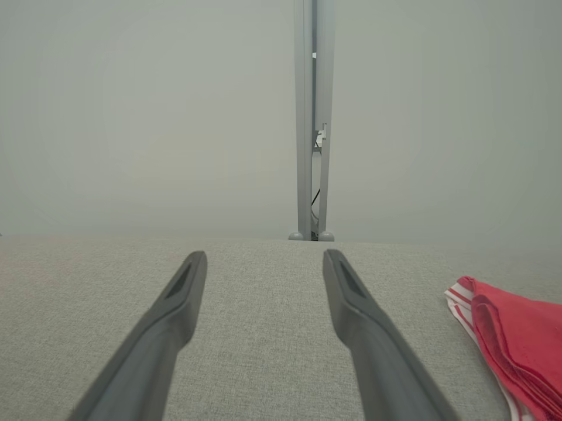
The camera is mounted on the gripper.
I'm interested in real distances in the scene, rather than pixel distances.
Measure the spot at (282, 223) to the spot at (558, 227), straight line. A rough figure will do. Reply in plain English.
I'd say 24 inches.
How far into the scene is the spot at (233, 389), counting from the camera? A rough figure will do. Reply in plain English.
That's 8 inches.
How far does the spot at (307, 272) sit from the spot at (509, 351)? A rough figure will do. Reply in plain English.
8 inches
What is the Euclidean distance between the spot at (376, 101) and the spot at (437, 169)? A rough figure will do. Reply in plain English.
Close to 8 inches.
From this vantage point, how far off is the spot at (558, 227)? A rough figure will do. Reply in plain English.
Its depth is about 26 inches.
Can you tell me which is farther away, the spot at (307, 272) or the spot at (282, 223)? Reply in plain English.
Looks like the spot at (282, 223).
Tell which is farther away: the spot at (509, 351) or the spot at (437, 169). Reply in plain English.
That would be the spot at (437, 169).
